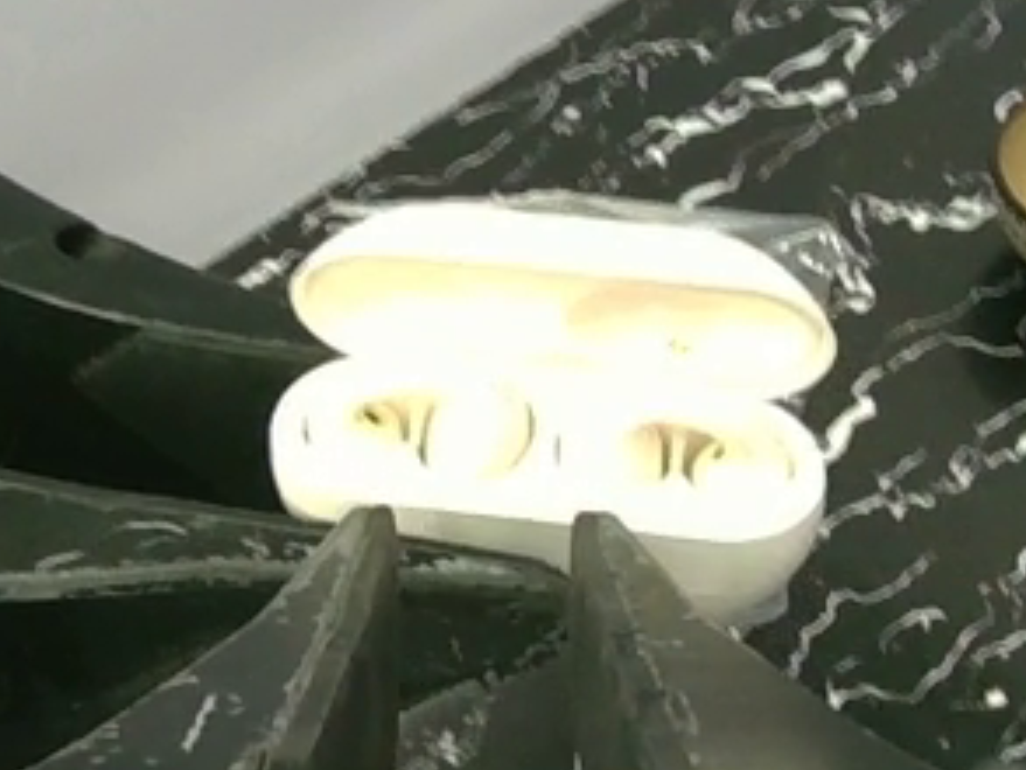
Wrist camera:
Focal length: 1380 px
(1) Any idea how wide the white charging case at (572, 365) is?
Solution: Close to 0.041 m.
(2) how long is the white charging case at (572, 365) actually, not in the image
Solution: Maybe 0.065 m.
